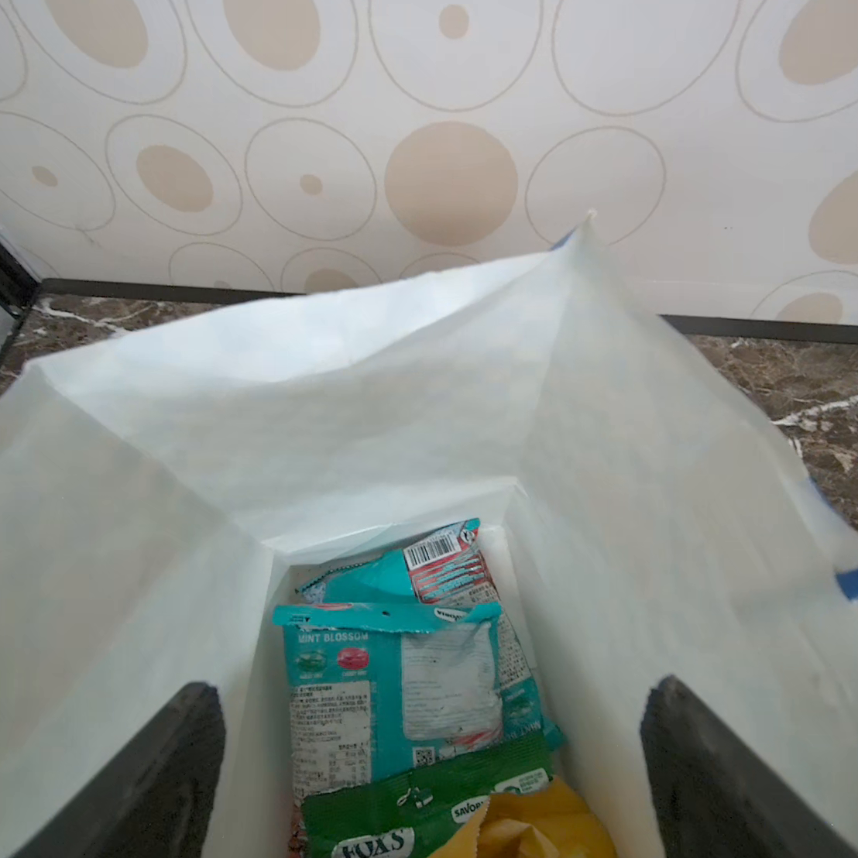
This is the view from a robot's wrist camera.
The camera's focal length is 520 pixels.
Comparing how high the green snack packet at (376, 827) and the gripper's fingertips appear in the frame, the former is lower.
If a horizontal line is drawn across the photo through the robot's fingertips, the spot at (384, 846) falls below it.
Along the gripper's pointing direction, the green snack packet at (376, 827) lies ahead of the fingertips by 8.9 cm.
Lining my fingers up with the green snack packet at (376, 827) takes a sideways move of 2.5 cm left.
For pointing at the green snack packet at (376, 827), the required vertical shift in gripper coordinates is down.
